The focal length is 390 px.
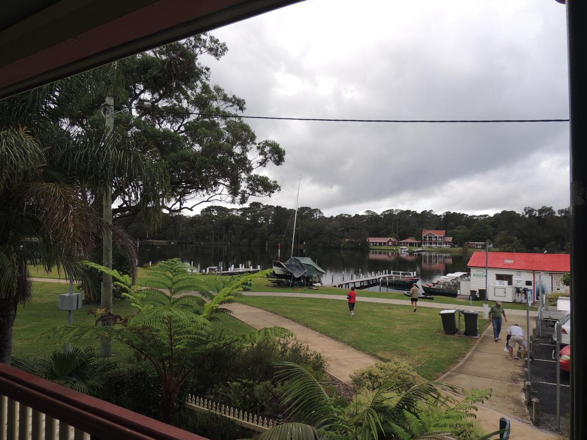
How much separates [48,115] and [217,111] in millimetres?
11068

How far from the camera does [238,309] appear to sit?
14586mm

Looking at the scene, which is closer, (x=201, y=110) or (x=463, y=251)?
(x=201, y=110)

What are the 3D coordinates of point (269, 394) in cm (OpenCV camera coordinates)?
(-34, 247, 546)

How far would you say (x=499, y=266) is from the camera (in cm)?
2144

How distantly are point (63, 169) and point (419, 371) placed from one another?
7.76 metres

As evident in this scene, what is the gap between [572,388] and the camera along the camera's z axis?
2.65 ft

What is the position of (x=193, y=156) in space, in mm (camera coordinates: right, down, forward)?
(-4004, -2568, 15500)

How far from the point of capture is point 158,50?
1633 centimetres

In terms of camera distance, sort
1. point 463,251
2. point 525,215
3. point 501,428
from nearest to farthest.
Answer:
point 501,428 < point 525,215 < point 463,251

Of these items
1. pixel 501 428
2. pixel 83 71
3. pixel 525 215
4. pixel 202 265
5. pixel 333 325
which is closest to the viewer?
pixel 83 71

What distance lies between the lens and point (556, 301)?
15.4 m

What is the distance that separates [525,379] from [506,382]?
0.35 metres

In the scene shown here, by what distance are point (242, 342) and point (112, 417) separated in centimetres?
422

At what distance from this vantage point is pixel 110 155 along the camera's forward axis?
22.4 ft

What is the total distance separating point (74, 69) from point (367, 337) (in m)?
9.88

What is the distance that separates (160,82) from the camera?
55.1 ft

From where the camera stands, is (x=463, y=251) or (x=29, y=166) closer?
(x=29, y=166)

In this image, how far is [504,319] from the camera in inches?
544

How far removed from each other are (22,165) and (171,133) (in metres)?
10.9

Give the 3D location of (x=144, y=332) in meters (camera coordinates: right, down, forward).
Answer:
(-2.28, 1.72, 5.91)

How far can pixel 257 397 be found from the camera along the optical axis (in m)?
5.36
